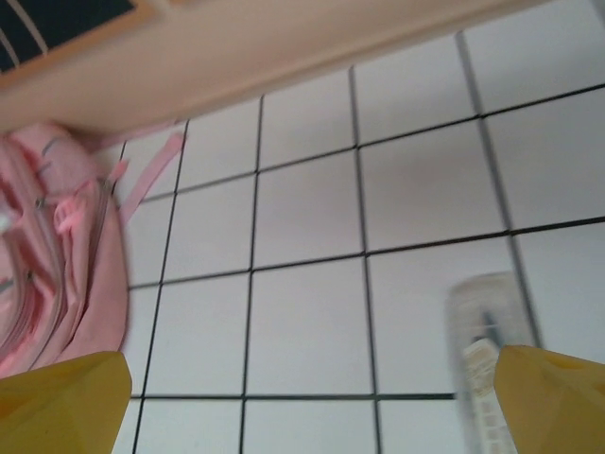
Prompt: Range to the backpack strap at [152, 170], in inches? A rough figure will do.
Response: approx. 17 in

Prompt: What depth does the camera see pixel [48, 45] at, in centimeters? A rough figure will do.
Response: approx. 39 cm

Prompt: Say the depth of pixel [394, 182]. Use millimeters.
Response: approx. 299 mm

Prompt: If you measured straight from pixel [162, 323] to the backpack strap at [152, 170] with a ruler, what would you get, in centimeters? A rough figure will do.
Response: approx. 18 cm

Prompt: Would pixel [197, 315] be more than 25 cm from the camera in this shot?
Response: yes

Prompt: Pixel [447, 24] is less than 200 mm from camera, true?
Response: no

